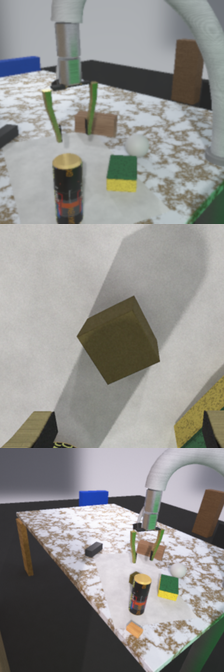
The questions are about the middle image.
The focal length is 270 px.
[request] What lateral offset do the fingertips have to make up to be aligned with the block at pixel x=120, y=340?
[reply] Left by 1 cm
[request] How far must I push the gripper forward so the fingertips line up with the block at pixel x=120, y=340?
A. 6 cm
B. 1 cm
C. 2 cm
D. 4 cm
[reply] A.
